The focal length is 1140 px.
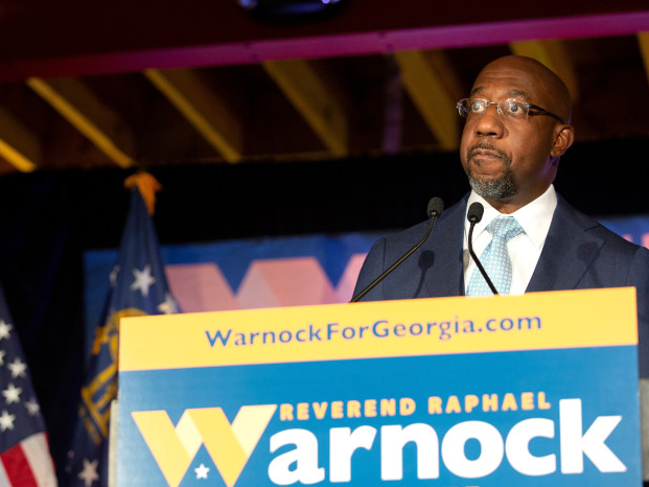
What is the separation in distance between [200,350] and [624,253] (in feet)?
2.86

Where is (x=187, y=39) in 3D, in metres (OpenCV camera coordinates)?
(-0.52, -0.77, 4.29)

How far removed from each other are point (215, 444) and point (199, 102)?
4.02m

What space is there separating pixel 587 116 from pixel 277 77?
162 cm

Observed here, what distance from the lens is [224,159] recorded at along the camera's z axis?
6057 mm

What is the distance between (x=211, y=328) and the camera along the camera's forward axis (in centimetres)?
157

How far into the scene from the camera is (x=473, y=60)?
554cm

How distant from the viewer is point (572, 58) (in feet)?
17.9

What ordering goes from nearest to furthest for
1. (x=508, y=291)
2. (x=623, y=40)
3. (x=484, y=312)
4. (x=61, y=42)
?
(x=484, y=312) < (x=508, y=291) < (x=61, y=42) < (x=623, y=40)

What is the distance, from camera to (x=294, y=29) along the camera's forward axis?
4216 millimetres

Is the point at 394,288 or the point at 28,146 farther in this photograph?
the point at 28,146

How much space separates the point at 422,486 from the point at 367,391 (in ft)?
0.47

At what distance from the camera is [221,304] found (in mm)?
5075

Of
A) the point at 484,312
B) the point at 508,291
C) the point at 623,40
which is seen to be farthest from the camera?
the point at 623,40

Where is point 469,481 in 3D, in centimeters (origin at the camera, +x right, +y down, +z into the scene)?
(18, 30, 145)

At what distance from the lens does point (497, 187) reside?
221 centimetres

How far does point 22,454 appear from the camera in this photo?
4.54 metres

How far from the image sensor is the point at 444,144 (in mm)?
5665

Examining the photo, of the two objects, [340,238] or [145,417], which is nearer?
[145,417]

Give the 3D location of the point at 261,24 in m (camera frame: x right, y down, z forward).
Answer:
(-0.23, -0.82, 4.25)

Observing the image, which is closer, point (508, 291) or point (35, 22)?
point (508, 291)

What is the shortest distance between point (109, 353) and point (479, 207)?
310 centimetres

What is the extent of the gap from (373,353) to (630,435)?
34 centimetres
